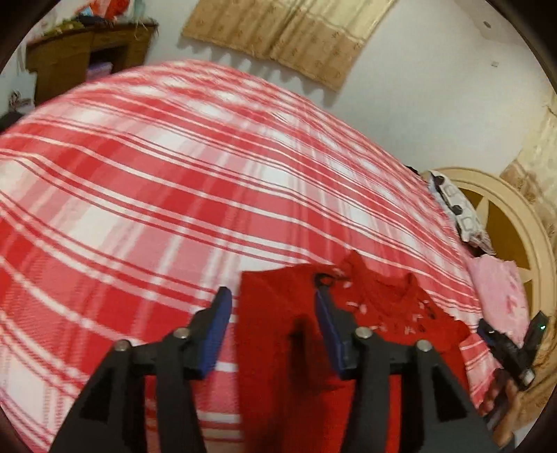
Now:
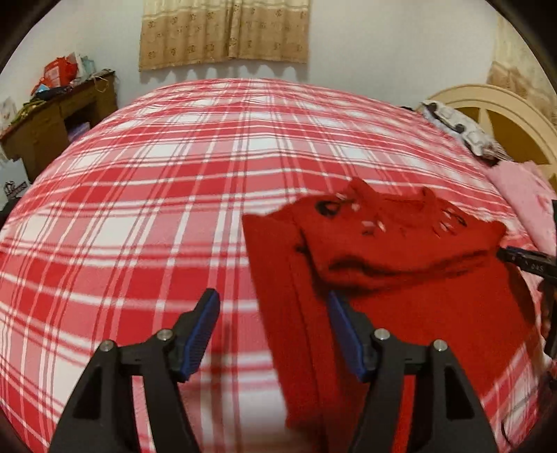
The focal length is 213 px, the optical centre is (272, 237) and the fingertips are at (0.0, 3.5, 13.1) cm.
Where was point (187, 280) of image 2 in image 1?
[165, 323]
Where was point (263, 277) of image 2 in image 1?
[245, 342]
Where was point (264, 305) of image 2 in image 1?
[241, 365]
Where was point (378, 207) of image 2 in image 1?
[366, 289]
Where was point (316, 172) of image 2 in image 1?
[320, 232]
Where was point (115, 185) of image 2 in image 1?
[110, 164]
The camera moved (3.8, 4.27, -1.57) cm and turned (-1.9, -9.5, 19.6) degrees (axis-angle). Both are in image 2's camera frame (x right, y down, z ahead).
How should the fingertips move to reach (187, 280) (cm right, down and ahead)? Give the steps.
In image 1: (165, 323)
Lens distortion: too large to triangulate
Depth ≈ 16.1 cm
Right of the camera ≈ -6.9 cm
Down from the camera ≈ 3.5 cm
From the fingertips = (right, down, depth) - fingertips = (-6.9, 3.5, 16.1) - (0.0, 3.5, 13.1) = (-6.9, 0.0, 3.0) cm
Would closing now pinch that exact spot? no
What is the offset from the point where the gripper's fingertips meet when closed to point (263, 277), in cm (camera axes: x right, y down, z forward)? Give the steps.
In image 1: (245, 342)
Lens distortion: too large to triangulate
Depth ≈ 15.6 cm
Right of the camera = (x - centre x) · depth / focal length = (263 - 272) · 15.6 / 213 = -0.7 cm
Down from the camera = (y - centre y) · depth / focal length = (277 - 237) · 15.6 / 213 = 2.9 cm
From the fingertips = (right, down, depth) - fingertips = (-0.7, 2.9, 15.6) - (0.0, 3.5, 13.1) = (-0.7, -0.6, 2.5) cm
Would closing now pinch that exact spot? no
